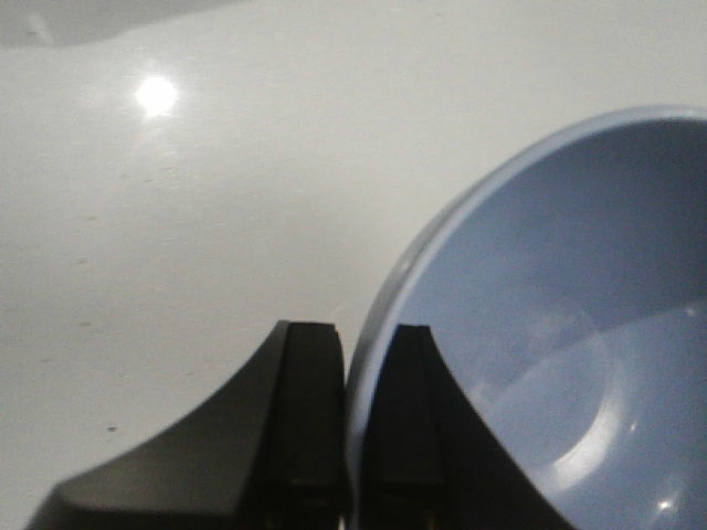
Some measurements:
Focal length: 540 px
Quick one: point (348, 173) nearer the lens than point (438, 320)? (yes/no) Answer: No
point (228, 415) vs point (165, 315), which is further away Answer: Point (165, 315)
How far into the scene is point (322, 207), counting from the camera, in inches? Answer: Roughly 12.2 inches
So how far away from us is point (4, 456) in this picture, in inches? Answer: Roughly 10.7 inches
